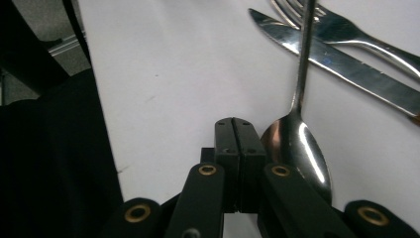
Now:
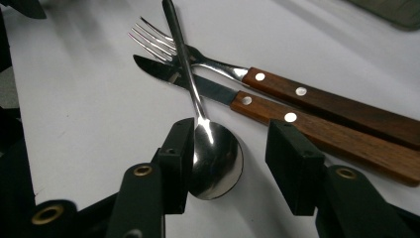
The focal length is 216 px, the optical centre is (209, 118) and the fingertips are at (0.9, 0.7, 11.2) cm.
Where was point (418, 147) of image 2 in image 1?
out of view
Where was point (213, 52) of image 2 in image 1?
[374, 29]
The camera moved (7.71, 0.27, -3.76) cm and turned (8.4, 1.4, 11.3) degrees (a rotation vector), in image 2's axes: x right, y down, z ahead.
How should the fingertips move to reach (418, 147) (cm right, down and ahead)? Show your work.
In image 1: out of view, so can't triangulate
Estimated depth ≈ 10.0 cm
Right of the camera = (x - centre x) × depth / focal length = (418 - 209) × 10.0 / 216 = 9.7 cm
Down from the camera = (y - centre y) × depth / focal length = (147 - 118) × 10.0 / 216 = 1.3 cm
From the fingertips = (right, down, depth) - fingertips = (9.7, 1.3, 10.0) - (0.9, 0.7, 11.2) = (8.8, 0.6, -1.2) cm
Between the fingers? no
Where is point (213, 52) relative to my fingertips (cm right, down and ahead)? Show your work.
In image 1: (374, 29)
Lens distortion: small
Corrected for the turn = (374, 29) rotated by (-8.4, -1.4, -11.3) degrees = (341, 38)
Shift in x = 341 - 213 = 128 px
Pixels from centre = 341 - 209 = 132 px
Depth = (focal length × move right - pixels from centre × move ahead) / shift = (216 × 7.71 - 132 × (-3.76)) / 128 = (1665.36 - (-496.32)) / 128 = 2161.68 / 128 = 16.9 cm
Right of the camera = (x - centre x) × depth / focal length = (213 - 209) × 16.9 / 216 = 0.3 cm
Down from the camera = (y - centre y) × depth / focal length = (52 - 118) × 16.9 / 216 = -5.2 cm
From the fingertips = (right, down, depth) - fingertips = (0.3, -5.2, 16.9) - (0.9, 0.7, 11.2) = (-0.6, -5.9, 5.7) cm
Between the fingers? no
